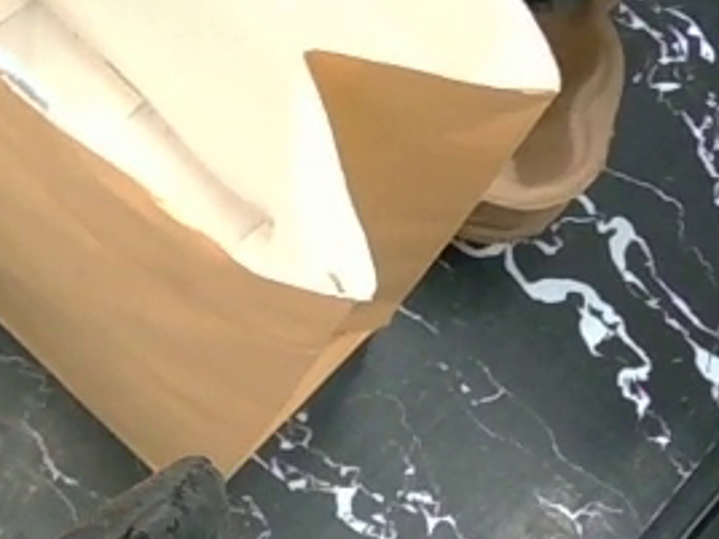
<question>The spot at 54,317 nearer to the lens than the spot at 645,175? Answer in JSON.</question>
<answer>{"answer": true}</answer>
<question>Which is nearer to us in this shot, the spot at 119,172 or the spot at 476,347? Answer in JSON.</question>
<answer>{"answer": "spot at 119,172"}</answer>
<question>Looking at this photo, what's the depth of the black table at pixel 503,497? Measure in mm. Roughly is fine. Answer in JSON.</question>
<answer>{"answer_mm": 501}</answer>
<question>How far from the spot at 476,347 is the black table at pixel 503,497? Measure in mm. Roughly is fine. Answer in JSON.</question>
<answer>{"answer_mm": 68}</answer>
<question>Looking at this photo, what's the depth of the spot at 76,344? Measure in mm. Roughly is fine. Answer in JSON.</question>
<answer>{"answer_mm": 399}</answer>
<question>Which of the spot at 135,355 and the spot at 60,360 is the camera farther from? Answer in JSON.</question>
<answer>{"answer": "spot at 60,360"}</answer>
<question>Give the 3D distance separating the spot at 135,355 and the spot at 76,344. Measure in mm. Roughly is fine. Answer in JSON.</question>
<answer>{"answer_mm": 59}</answer>
